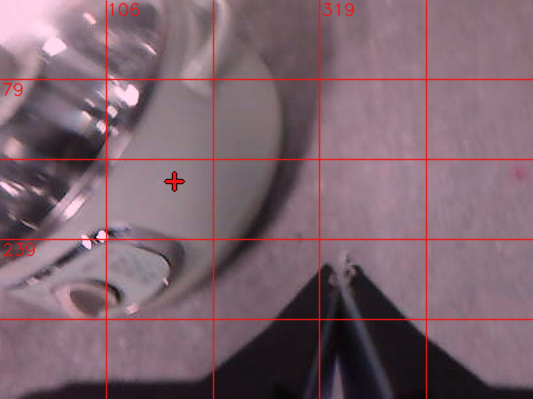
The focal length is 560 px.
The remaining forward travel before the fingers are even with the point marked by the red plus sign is twenty-one centimetres.
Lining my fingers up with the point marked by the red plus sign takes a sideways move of eleven centimetres to the left.
